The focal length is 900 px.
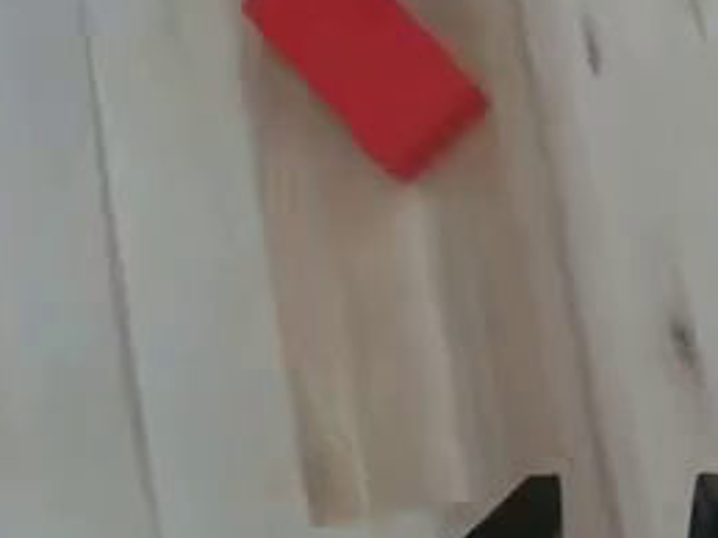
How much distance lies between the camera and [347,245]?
0.788 ft

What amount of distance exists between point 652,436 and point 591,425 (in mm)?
15

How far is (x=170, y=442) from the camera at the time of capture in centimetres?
25.4

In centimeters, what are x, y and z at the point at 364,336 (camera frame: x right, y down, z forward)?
(0.2, 1.8, 23.5)

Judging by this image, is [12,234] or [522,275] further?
[12,234]

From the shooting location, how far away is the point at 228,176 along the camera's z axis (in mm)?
257

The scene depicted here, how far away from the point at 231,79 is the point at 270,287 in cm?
5.8

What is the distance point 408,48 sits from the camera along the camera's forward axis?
225 mm

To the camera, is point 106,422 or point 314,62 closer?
point 314,62

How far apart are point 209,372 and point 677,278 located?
126mm

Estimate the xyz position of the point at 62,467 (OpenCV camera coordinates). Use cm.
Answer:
(-8.0, 5.6, 26.6)

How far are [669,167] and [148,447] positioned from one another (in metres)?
0.16

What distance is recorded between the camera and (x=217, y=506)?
246 mm

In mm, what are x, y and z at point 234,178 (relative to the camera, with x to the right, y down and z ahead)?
(-31, -23, 256)

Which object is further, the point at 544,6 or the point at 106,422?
the point at 106,422

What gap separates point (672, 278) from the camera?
8.09 inches

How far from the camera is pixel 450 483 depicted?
221 mm

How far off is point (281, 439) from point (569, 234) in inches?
3.62

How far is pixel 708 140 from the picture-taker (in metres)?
0.21

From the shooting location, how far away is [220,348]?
25.1 centimetres

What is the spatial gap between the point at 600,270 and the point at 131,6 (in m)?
0.15

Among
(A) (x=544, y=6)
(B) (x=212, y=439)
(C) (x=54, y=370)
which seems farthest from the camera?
(C) (x=54, y=370)

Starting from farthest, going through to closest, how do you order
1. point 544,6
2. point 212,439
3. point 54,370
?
point 54,370 > point 212,439 > point 544,6
